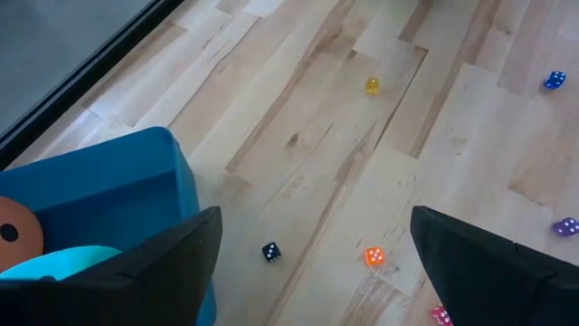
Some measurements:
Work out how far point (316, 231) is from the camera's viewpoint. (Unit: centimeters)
28.4 cm
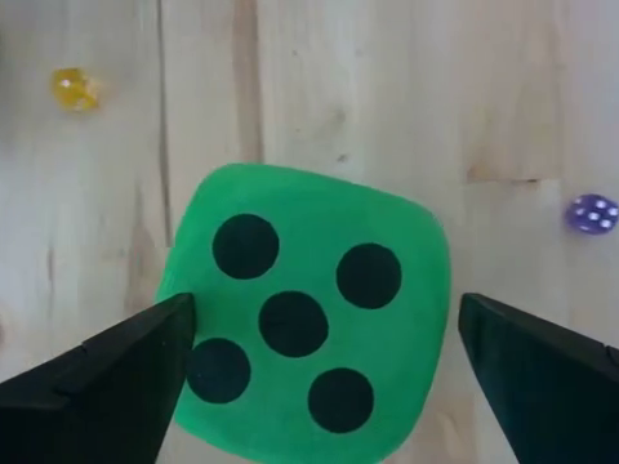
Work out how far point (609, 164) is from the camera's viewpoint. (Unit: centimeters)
18.9 cm
